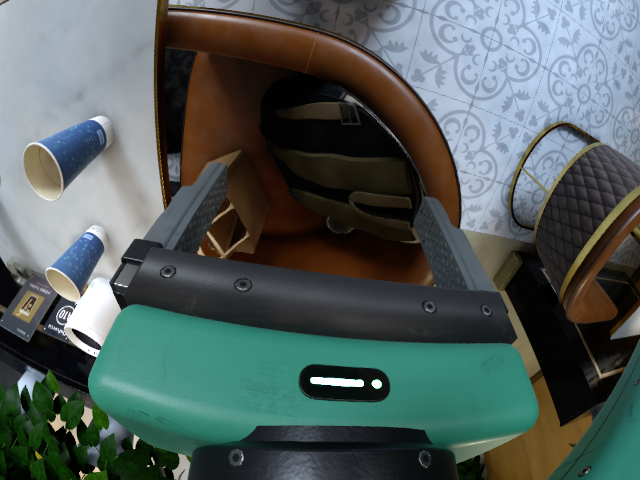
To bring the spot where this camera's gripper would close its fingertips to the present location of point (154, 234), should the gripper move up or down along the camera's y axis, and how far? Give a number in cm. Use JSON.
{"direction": "down", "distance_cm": 2.4}

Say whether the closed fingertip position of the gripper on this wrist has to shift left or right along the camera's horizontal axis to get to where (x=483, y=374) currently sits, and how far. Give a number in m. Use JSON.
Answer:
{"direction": "right", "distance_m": 0.037}

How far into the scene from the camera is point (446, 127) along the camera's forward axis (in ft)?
3.610

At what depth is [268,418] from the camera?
4.7cm

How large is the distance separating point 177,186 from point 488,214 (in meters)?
1.541

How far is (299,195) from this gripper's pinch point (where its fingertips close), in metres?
0.503

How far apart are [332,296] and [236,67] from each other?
69.6 cm

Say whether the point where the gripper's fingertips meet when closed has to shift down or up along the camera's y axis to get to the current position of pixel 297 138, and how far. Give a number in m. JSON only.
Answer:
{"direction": "up", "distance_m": 0.162}

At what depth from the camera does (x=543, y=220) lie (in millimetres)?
977

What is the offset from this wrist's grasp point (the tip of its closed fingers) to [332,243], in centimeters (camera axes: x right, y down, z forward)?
(3.2, 3.6, 66.3)

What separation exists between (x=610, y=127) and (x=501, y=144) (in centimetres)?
79.3

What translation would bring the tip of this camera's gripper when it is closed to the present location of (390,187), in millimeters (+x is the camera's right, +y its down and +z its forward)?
(97, -49, 246)

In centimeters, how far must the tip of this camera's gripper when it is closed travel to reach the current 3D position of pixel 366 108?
26.1

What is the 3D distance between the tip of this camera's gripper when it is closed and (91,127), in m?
0.417

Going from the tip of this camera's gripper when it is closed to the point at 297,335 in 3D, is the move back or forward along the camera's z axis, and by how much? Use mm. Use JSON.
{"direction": "back", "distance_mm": 99}

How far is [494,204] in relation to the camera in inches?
52.11

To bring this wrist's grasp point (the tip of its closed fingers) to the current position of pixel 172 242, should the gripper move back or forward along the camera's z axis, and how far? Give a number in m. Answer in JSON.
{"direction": "back", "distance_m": 0.065}

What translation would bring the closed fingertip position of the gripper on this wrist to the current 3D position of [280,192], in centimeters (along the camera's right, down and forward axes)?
(-11.3, -10.6, 64.6)

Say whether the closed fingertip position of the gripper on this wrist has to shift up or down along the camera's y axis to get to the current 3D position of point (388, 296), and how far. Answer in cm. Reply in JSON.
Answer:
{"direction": "down", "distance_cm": 4.1}

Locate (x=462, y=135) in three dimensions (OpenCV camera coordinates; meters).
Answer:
(0.612, -0.449, 1.116)
